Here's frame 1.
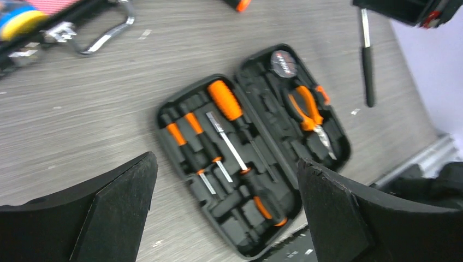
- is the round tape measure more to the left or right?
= left
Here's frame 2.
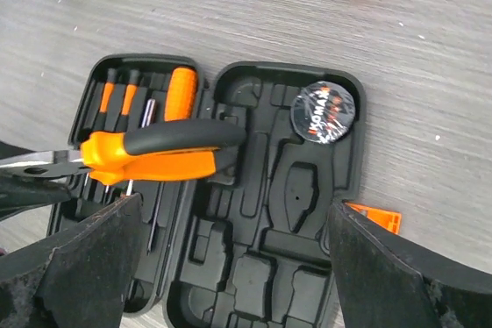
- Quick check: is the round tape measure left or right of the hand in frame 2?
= right
